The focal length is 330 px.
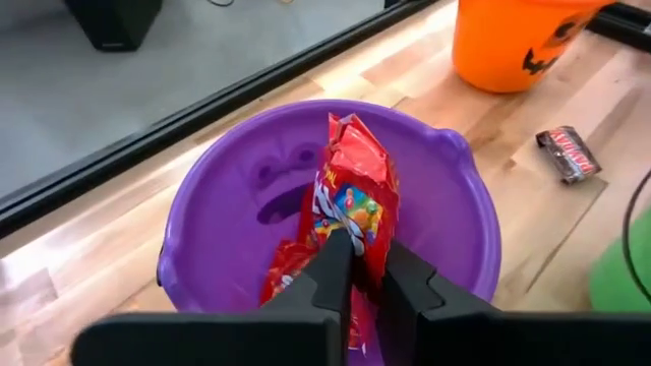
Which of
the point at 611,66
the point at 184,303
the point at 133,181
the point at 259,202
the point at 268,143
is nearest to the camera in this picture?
the point at 184,303

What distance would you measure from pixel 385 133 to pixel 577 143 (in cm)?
25.5

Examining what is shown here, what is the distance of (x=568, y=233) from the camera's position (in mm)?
304

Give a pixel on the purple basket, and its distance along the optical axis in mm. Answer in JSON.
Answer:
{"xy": [219, 193], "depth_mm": 200}

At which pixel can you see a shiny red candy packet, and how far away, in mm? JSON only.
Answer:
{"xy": [355, 188], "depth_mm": 95}

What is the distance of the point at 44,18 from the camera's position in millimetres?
2203

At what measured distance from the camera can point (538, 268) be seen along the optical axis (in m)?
0.285

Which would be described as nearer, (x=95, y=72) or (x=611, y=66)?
(x=611, y=66)

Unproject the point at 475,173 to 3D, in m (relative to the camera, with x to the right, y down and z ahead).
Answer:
(0.080, -0.007, 0.180)

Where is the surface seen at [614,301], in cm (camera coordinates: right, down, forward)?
(19.4, 7.8, 22.1)

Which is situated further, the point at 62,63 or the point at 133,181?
the point at 62,63

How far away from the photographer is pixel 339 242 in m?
0.094

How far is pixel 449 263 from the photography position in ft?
0.604

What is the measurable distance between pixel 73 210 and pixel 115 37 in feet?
6.744

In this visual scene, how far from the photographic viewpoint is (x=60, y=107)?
1705 millimetres

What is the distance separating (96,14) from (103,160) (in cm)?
199.0

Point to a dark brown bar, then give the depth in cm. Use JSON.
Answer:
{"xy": [569, 153], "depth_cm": 33.7}

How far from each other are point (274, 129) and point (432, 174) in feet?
0.346

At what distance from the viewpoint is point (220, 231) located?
19.7cm

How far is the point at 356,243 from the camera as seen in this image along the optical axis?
0.302 feet
